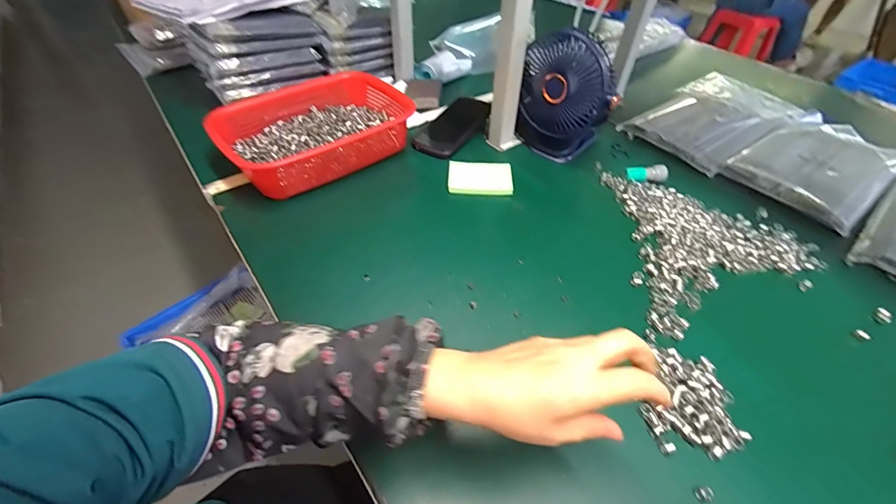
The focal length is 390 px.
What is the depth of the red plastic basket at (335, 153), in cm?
63.3
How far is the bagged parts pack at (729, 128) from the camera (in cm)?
73.5
